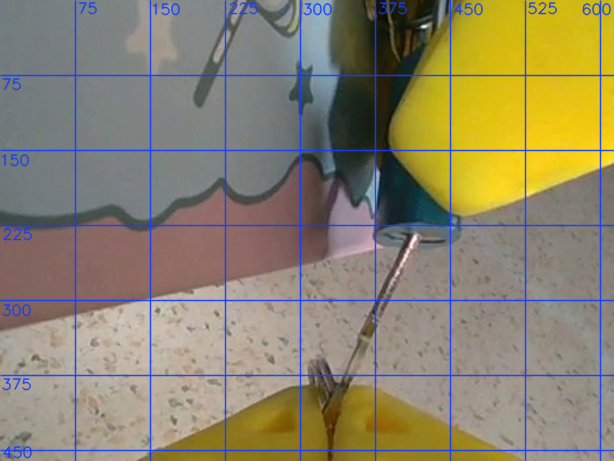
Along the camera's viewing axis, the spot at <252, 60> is 7.0 centimetres out.
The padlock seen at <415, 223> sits 8.4 centimetres from the camera.
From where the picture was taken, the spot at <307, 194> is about 8.4 centimetres away.
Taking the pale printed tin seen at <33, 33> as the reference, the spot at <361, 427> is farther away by 3.4 centimetres.
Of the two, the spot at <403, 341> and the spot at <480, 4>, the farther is the spot at <403, 341>.
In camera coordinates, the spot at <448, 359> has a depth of 26.5 centimetres.
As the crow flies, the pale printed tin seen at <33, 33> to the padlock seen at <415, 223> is 5.2 centimetres.
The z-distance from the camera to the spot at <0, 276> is 4.7 centimetres.
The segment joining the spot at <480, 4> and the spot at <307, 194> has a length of 3.1 centimetres.
